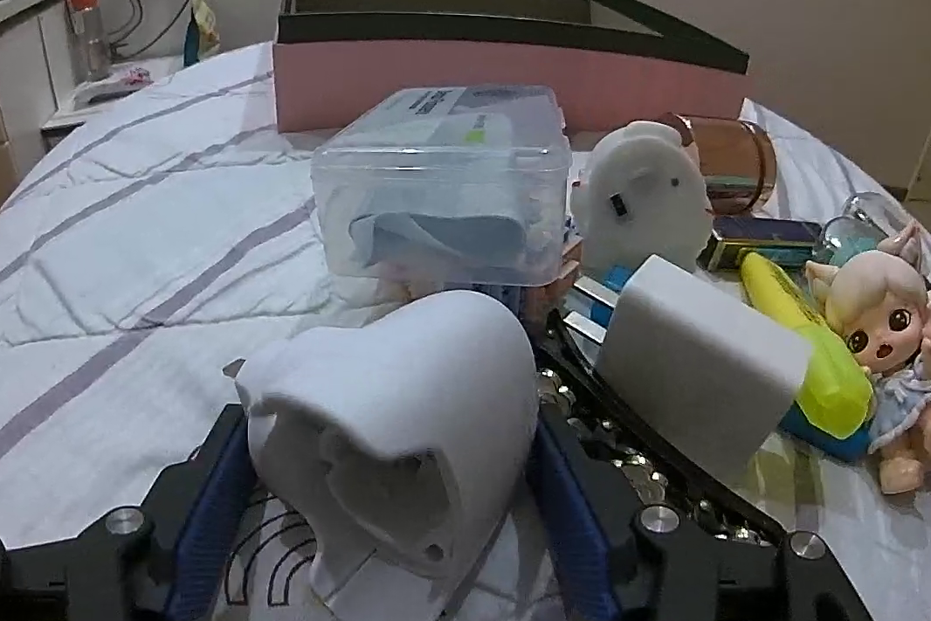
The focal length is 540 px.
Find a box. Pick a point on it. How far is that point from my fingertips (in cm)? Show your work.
Where the fingertips would meet: pixel (386, 415), depth ≈ 13.1 cm
Box: pixel (450, 182), depth ≈ 11.5 cm
Ahead = object depth − fingertip depth = 11.5 − 13.1 = -1.6 cm
Right of the fingertips ≈ 1.4 cm
Down from the fingertips ≈ -5.5 cm
Straight-line distance = √(ahead² + right² + down²) = √((-1.6)² + 1.4² + (-5.5)²) = 5.9 cm
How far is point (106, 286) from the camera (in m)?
0.155
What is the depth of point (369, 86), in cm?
24.5
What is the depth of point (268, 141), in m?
0.242
